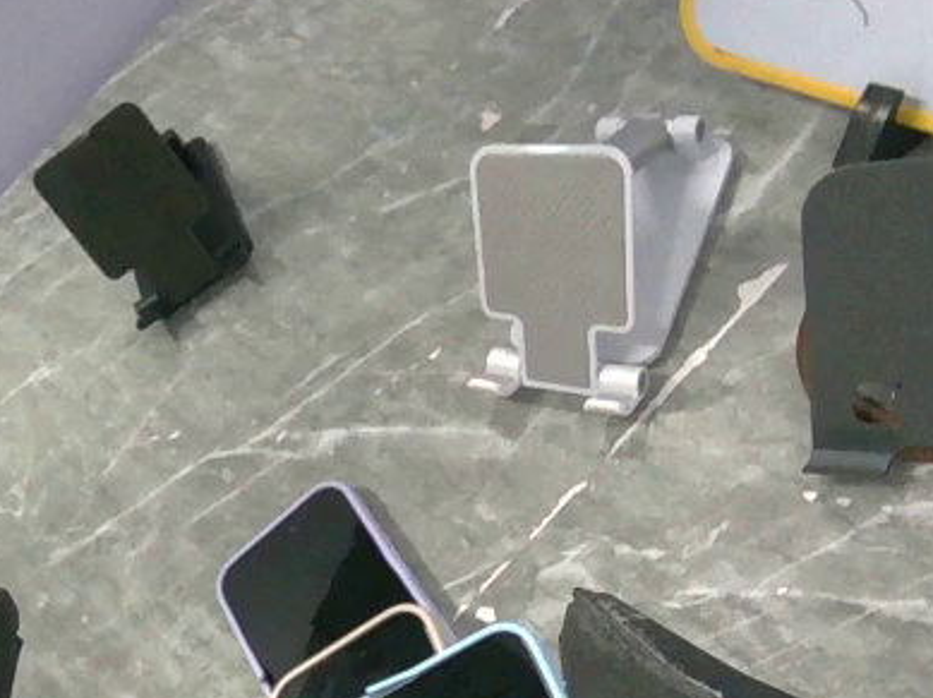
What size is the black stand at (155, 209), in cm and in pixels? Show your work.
Real span: about 9.9 cm
Opposite edges: (93, 126), (212, 286)
Apparent span = sqrt((212 - 93)^2 + (286 - 126)^2) = 199 px
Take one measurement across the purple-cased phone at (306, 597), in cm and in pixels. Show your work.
Real span: about 7.7 cm
Opposite edges: (238, 637), (394, 548)
Apparent span = sqrt((394 - 238)^2 + (637 - 548)^2) = 180 px
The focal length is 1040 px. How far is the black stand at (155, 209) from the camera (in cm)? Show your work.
Distance = focal length * real span / apparent span = 1040 * 9.9 / 199 = 51.7 cm
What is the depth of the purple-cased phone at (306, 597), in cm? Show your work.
Distance = focal length * real span / apparent span = 1040 * 7.7 / 180 = 44.5 cm
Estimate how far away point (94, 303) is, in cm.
61.8
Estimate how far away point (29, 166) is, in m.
0.737
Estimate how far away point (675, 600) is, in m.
0.361
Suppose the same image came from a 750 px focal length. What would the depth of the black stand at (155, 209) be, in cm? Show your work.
Distance = focal length * real span / apparent span = 750 * 9.9 / 199 = 37.3 cm
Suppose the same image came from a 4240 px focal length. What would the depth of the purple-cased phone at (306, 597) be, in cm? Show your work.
Distance = focal length * real span / apparent span = 4240 * 7.7 / 180 = 181.4 cm
